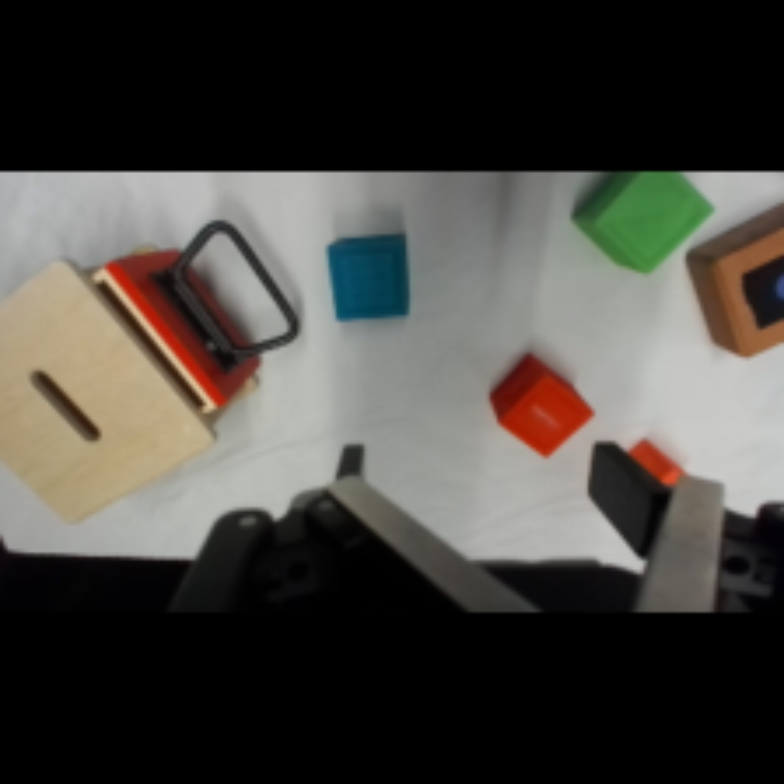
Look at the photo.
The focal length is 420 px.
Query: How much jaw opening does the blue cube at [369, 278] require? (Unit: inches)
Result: 2.1
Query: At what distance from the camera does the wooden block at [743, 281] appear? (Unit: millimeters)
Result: 306
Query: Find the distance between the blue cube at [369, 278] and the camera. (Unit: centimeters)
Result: 31.1
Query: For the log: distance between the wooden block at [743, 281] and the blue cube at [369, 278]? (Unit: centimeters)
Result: 27.1
